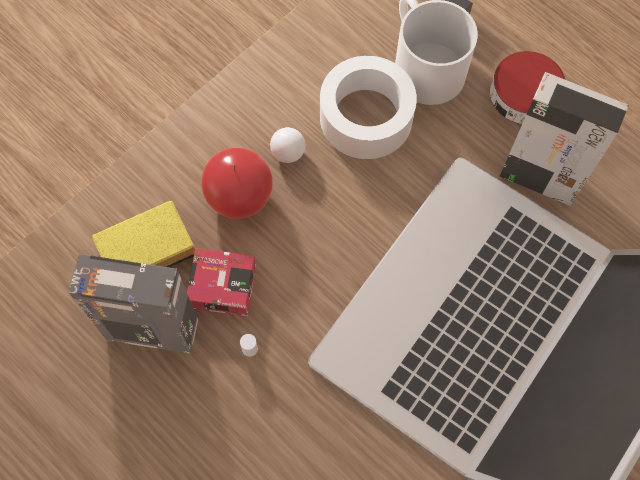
**Question:** Length of the straight line joining the box located at <135, 302> and the can located at <520, 82> in inches? Reply in plain English.
**Answer:** About 20.9 inches apart.

**Question:** I want to know how far the sponge located at <148, 238> is from the camera. Answer in inches. Reply in plain English.
**Answer:** The camera is 40.2 inches from the sponge located at <148, 238>.

**Question:** For this image, determine the depth of pixel <19, 178>. Answer in inches. Reply in plain English.
**Answer:** I'd say 72.1 inches.

**Question:** Could you tell me how far apart pixel <577, 377> and the sponge located at <148, 238> really are in inches? Reply in plain English.
**Answer:** ~18.8 inches

**Question:** Say the depth of the box located at <135, 302>. Answer in inches. Reply in plain English.
**Answer:** Looks like 33.4 inches.

**Question:** What's the depth of pixel <531, 284> in this frame in inches? Reply in plain English.
**Answer:** Looks like 40.2 inches.

**Question:** Which has the lower depth value, pixel <577, 377> or pixel <402, 77>? Reply in plain English.
**Answer:** Pixel <577, 377> is nearer the lens.

**Question:** Between pixel <19, 178> and pixel <531, 284>, how far is it in inches? Reply in plain English.
**Answer:** approx 46.1 inches

